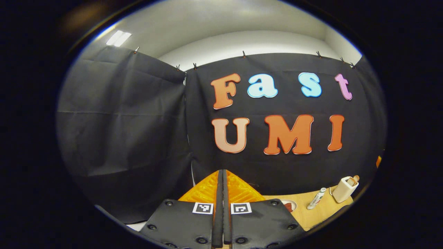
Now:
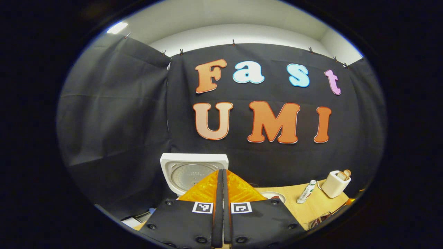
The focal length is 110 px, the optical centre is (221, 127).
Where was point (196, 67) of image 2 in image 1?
[212, 83]
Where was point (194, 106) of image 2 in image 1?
[213, 122]
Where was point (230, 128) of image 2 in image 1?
[247, 142]
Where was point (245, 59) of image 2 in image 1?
[257, 72]
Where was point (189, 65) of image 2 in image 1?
[204, 80]
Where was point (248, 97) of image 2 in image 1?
[263, 111]
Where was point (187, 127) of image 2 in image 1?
[207, 142]
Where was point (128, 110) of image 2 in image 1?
[149, 126]
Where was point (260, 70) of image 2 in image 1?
[272, 82]
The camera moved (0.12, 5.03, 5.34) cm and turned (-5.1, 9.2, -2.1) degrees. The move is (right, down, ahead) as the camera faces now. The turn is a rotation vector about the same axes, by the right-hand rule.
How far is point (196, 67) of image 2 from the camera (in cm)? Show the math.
Match in image 1: (212, 83)
Lens distortion: too large to triangulate
Estimated depth ≈ 88.2 cm
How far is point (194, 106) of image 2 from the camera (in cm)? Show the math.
Match in image 1: (213, 122)
Lens distortion: small
With the camera's turn undone = (213, 122) rotated by (5.1, -9.2, 2.1) degrees = (195, 111)
Parallax in y = 111 - 106 = 5 px, too small to triangulate
Estimated depth ≈ 90.0 cm
